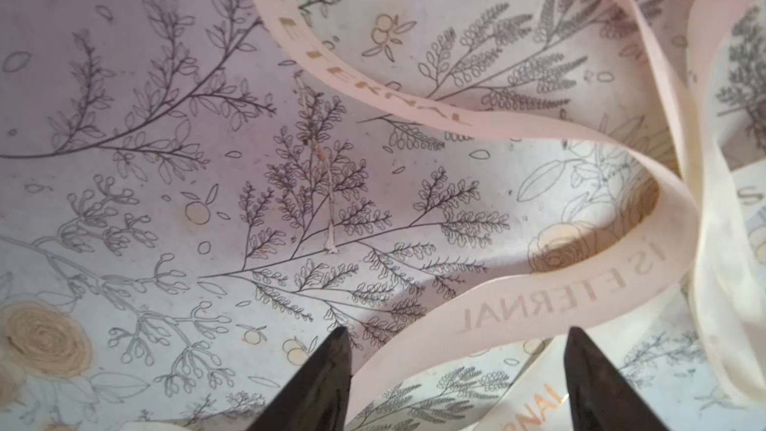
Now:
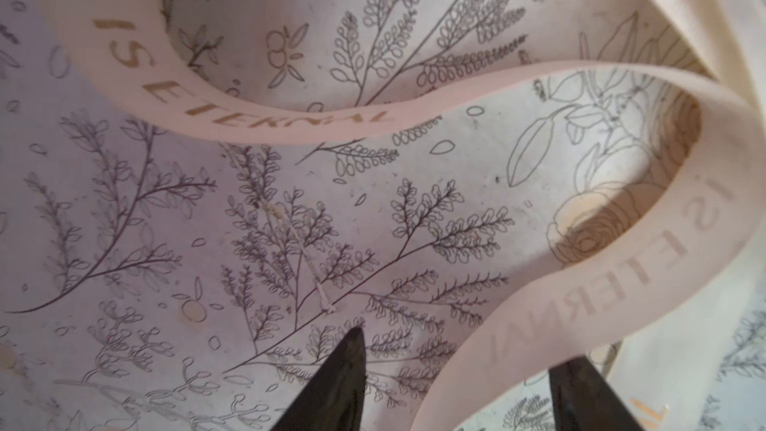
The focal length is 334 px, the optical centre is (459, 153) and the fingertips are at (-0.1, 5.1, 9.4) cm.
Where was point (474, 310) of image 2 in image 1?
[452, 285]
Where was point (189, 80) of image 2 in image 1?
[300, 22]
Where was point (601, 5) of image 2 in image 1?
[624, 102]
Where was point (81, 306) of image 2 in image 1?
[71, 171]
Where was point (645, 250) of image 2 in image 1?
[596, 277]
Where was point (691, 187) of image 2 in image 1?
[638, 243]
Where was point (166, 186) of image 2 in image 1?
[226, 95]
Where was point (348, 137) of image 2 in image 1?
[412, 119]
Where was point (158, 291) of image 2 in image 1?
[168, 184]
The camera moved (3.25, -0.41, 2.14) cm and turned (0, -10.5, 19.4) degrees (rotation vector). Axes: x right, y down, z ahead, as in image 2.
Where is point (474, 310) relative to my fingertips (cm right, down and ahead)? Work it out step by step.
In image 1: (452, 285)
Lens distortion: small
Corrected for the turn = (452, 285) rotated by (0, 10.5, -19.4) degrees = (558, 273)
Shift in x = 558 − 474 = 84 px
Pixels from centre = 558 − 459 = 99 px
Depth = (focal length × move right − pixels from centre × move ahead) ÷ shift = (334 × 3.25 − 99 × 2.14) ÷ 84 = (1085.5 − 211.86) ÷ 84 = 873.64 ÷ 84 = 10.4 cm
Right of the camera ≈ 0.5 cm
Down from the camera ≈ 4.6 cm
Offset = (right, down, depth) − fingertips = (0.5, 4.6, 10.4) − (-0.1, 5.1, 9.4) = (0.6, -0.5, 1.0) cm
Would the fingertips close on that exact spot? maybe
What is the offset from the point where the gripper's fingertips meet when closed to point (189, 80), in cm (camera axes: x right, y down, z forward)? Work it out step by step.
In image 1: (300, 22)
Lens distortion: small
Corrected for the turn = (300, 22) rotated by (0, 10.5, -19.4) degrees = (338, 78)
Shift in x = 338 − 189 = 149 px
Pixels from centre = 338 − 459 = -121 px
Depth = (focal length × move right − pixels from centre × move ahead) ÷ shift = (334 × 3.25 − (-121) × 2.14) ÷ 149 = (1085.5 − (-258.94)) ÷ 149 = 1344.44 ÷ 149 = 9.0 cm
Right of the camera = (x − centre x) × depth ÷ focal length = (189 − 459) × 9.0 ÷ 334 = -7.3 cm
Down from the camera = (y − centre y) × depth ÷ focal length = (80 − 153) × 9.0 ÷ 334 = -2.0 cm
Offset = (right, down, depth) − fingertips = (-7.3, -2.0, 9.0) − (-0.1, 5.1, 9.4) = (-7.2, -7.1, -0.4) cm
Would the fingertips close on that exact spot? no
